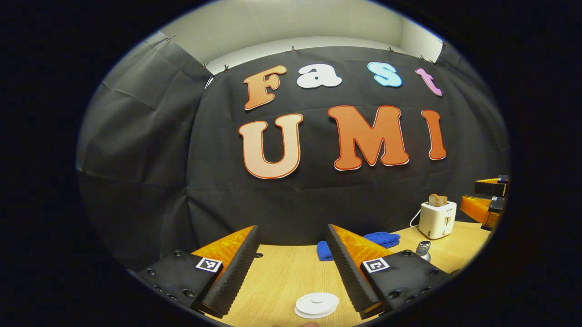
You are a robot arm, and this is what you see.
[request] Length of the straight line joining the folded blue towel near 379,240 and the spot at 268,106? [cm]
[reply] roughly 89.0 cm
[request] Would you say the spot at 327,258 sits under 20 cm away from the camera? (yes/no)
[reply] no
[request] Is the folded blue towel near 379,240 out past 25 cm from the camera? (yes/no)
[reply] yes
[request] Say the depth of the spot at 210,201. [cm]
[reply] roughly 64.4 cm
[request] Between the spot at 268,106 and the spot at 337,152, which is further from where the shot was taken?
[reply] the spot at 268,106
